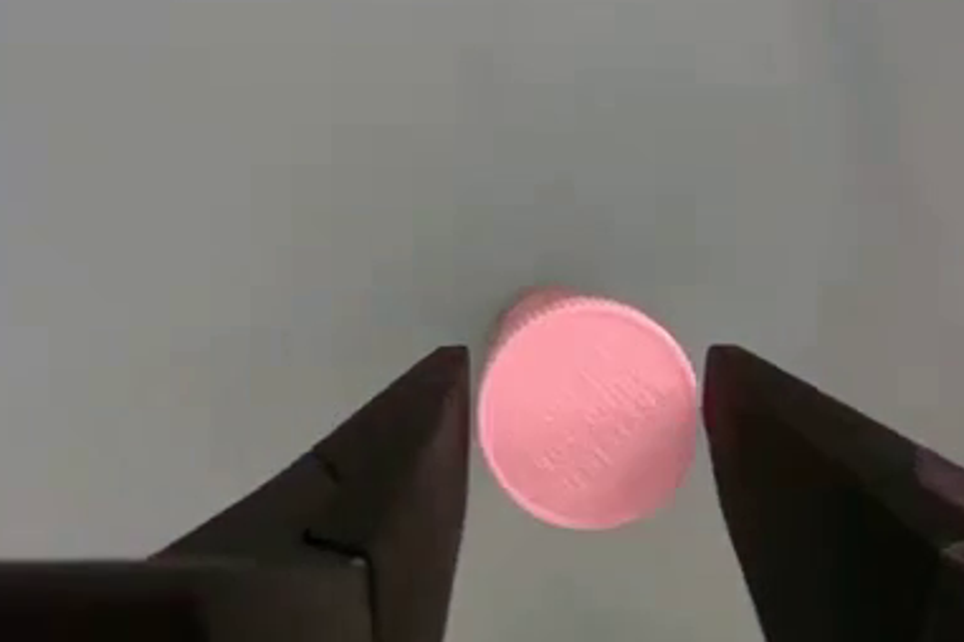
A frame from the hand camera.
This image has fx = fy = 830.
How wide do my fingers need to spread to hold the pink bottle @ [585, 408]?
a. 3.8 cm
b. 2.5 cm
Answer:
b
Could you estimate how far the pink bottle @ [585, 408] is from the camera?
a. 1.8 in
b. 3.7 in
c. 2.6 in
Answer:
b
